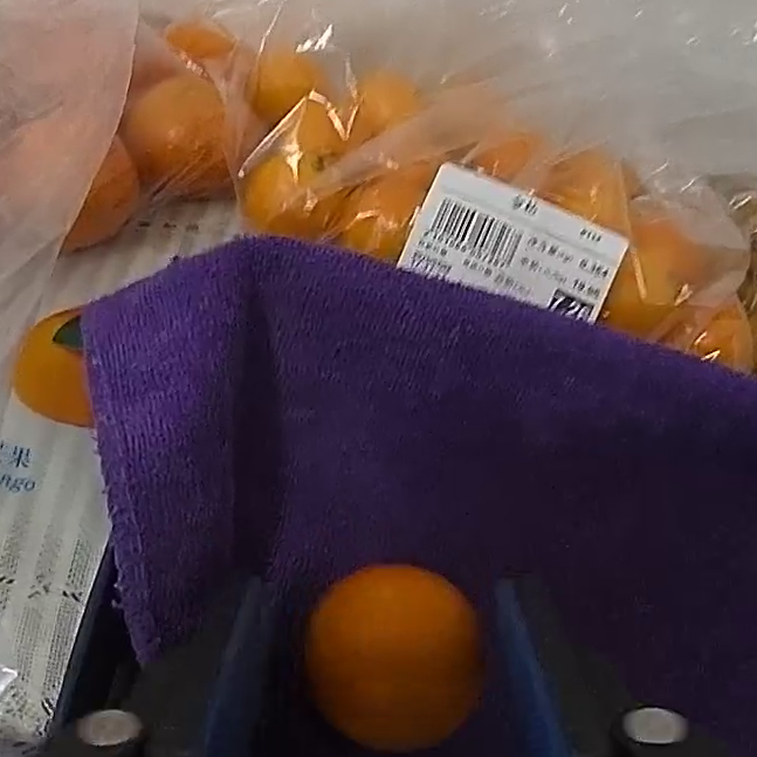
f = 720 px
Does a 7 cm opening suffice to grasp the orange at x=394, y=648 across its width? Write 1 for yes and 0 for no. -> 1
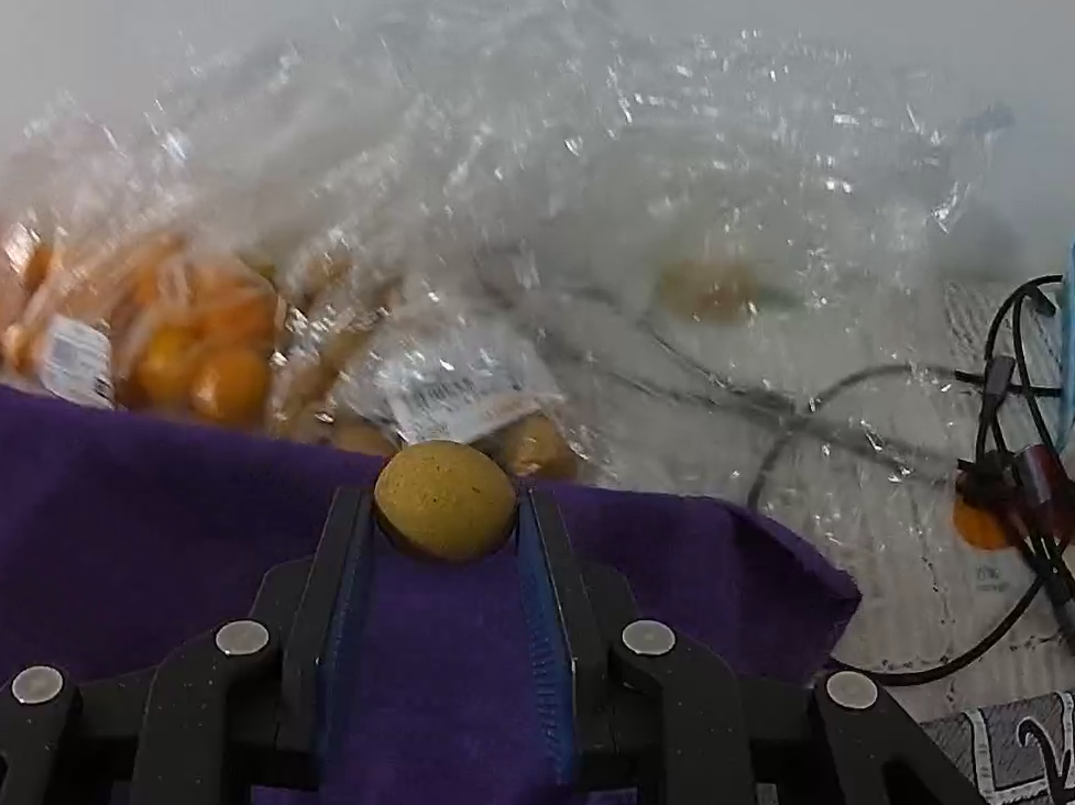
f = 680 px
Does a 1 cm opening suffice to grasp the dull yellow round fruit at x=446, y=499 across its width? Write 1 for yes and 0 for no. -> 0
